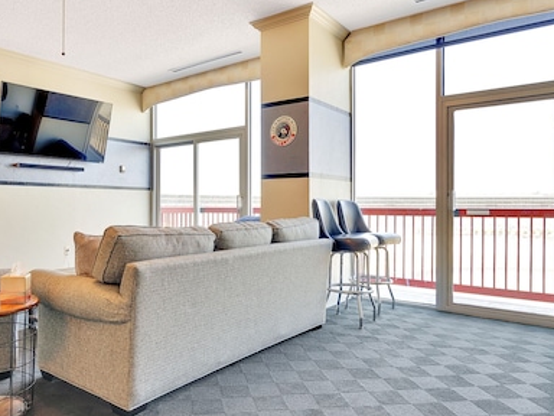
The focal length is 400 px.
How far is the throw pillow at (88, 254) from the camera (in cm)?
223.2
